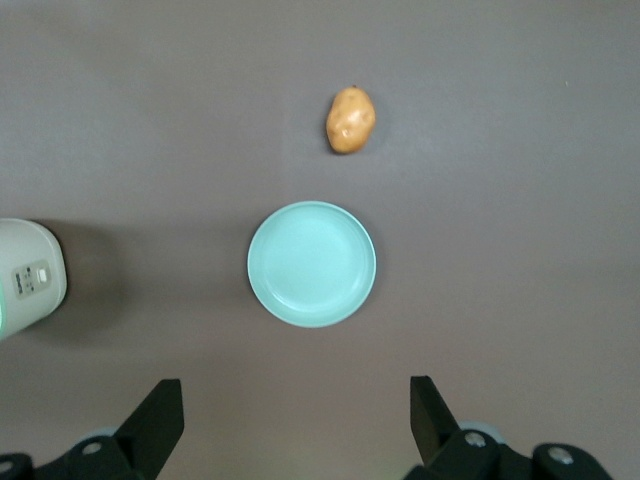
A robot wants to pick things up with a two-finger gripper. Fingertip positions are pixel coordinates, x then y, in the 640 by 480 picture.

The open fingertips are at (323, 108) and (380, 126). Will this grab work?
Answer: Yes

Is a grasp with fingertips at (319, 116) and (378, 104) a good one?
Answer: Yes

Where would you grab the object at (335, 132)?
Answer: [[322, 112], [377, 132]]

